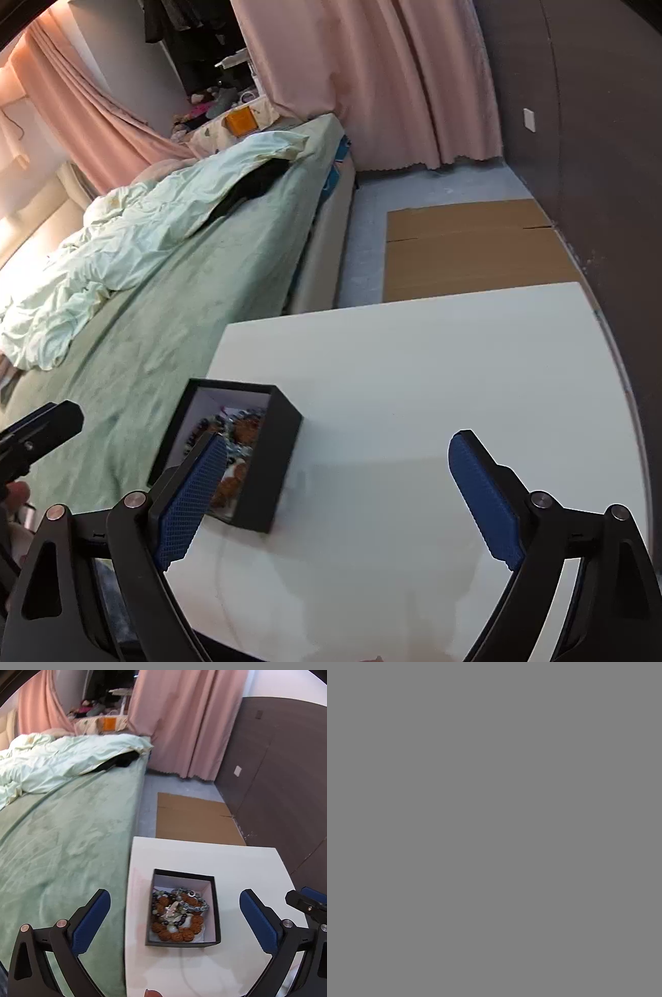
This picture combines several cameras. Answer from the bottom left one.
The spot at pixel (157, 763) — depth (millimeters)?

around 1525mm

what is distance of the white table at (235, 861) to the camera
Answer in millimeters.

around 351mm

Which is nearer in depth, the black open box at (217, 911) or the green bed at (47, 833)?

the black open box

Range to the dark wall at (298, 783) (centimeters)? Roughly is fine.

around 58cm

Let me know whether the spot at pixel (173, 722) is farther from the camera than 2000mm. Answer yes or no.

no

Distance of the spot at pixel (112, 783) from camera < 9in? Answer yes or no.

no

